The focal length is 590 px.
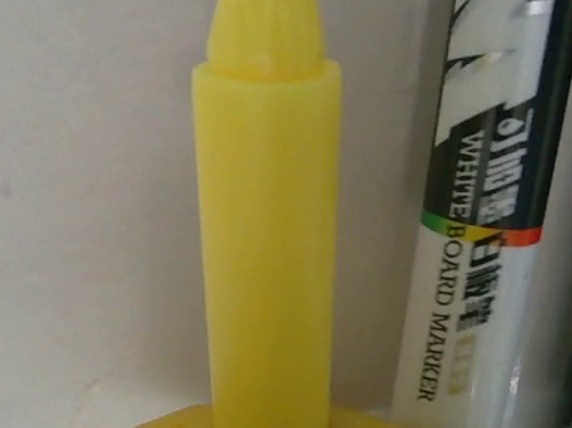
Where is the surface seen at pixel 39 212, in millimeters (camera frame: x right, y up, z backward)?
(-39, 0, -91)

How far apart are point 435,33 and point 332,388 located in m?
0.06

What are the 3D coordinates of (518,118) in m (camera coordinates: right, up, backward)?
(0.027, 0.011, -0.070)

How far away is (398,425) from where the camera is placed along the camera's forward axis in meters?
0.08

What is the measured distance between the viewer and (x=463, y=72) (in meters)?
0.07

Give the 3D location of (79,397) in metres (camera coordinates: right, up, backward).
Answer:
(-0.036, -0.032, -0.101)

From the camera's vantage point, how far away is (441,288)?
0.08m

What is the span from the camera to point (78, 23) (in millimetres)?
83

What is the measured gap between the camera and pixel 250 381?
2.74 inches

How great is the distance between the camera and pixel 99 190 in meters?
0.09

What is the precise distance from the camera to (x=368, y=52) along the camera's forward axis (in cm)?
8.3

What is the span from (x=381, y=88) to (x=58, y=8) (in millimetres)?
47

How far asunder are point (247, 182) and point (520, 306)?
0.135ft

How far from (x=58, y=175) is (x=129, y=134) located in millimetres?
13

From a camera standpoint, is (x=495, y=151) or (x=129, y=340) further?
(x=129, y=340)

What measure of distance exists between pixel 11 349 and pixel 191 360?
3.1 centimetres

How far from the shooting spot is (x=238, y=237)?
0.06 metres

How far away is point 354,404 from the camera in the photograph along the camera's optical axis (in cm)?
9.9

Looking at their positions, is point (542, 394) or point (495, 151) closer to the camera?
point (495, 151)

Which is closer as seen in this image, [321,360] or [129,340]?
[321,360]
